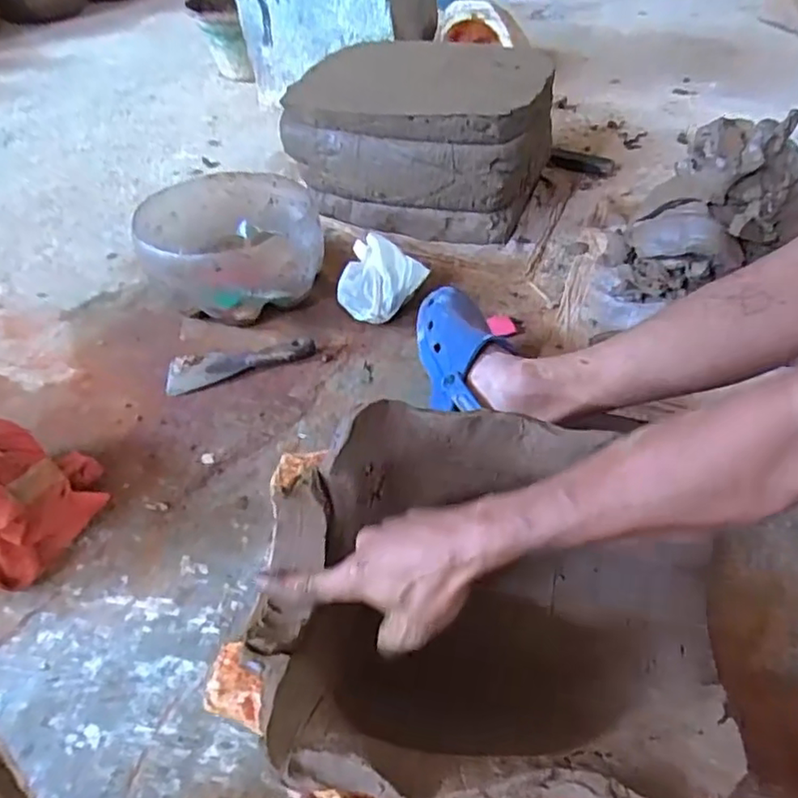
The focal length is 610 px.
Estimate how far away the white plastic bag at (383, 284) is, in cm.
88.2
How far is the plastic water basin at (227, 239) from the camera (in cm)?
89.6
